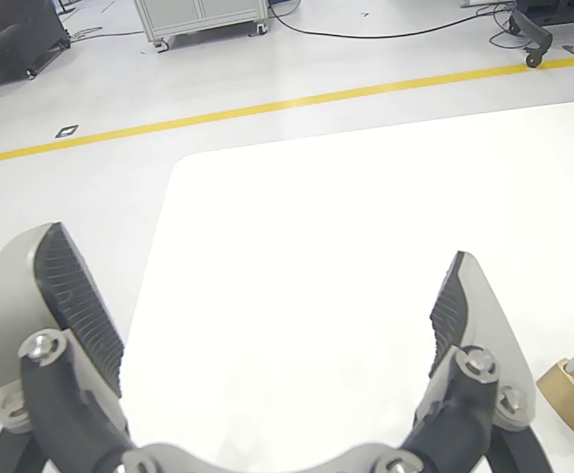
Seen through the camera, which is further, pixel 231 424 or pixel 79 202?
pixel 79 202

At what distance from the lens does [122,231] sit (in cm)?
148.6

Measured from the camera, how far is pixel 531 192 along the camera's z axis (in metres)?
0.35

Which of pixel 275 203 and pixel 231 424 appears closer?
pixel 231 424

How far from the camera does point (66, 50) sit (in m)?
3.50

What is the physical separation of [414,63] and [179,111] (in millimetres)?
1387

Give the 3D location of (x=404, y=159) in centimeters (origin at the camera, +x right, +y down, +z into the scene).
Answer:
(12.9, -8.5, 40.7)

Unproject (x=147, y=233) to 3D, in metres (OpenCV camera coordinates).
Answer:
(-0.559, -0.014, 1.461)

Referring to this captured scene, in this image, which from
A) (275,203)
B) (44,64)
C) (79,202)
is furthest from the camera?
(44,64)

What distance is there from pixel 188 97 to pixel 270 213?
7.038 ft

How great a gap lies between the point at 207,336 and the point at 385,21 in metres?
2.99

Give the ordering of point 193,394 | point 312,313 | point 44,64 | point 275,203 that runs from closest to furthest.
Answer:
1. point 193,394
2. point 312,313
3. point 275,203
4. point 44,64

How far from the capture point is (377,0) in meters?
3.03

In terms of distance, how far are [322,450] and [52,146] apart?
95.79 inches

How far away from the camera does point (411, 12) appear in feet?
8.89

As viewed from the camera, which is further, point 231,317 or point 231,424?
point 231,317

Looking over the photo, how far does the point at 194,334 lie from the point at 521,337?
243 millimetres

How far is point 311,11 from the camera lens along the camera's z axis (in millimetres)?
3076

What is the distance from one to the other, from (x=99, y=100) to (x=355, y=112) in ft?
5.79

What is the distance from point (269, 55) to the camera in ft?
8.28

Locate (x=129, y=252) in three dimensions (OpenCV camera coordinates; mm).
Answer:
(-609, 61, 1400)

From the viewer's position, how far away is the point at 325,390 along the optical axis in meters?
0.25

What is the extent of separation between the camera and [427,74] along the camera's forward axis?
2.00 metres
